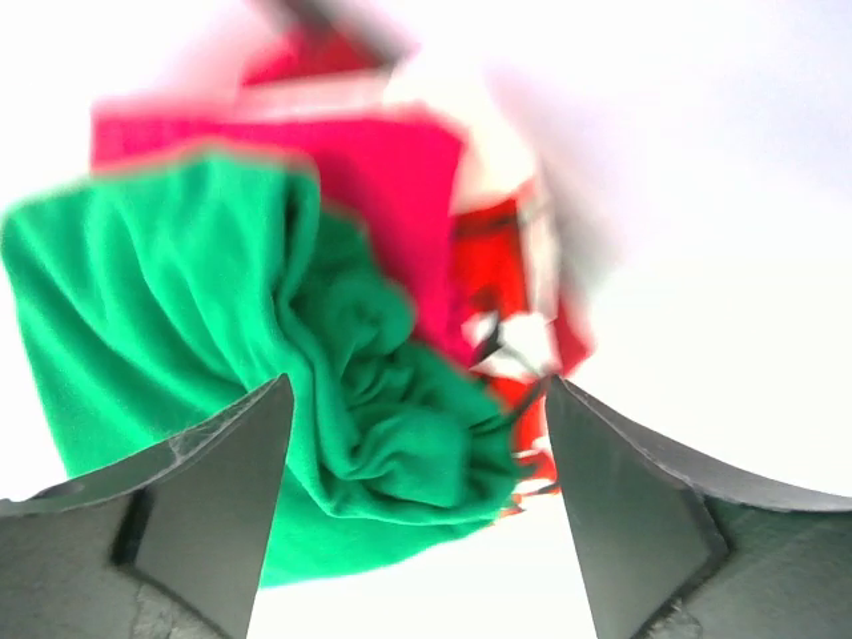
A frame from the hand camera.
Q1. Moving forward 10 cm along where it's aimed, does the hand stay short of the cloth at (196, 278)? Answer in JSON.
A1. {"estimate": false}

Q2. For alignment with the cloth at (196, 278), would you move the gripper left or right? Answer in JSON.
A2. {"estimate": "left"}

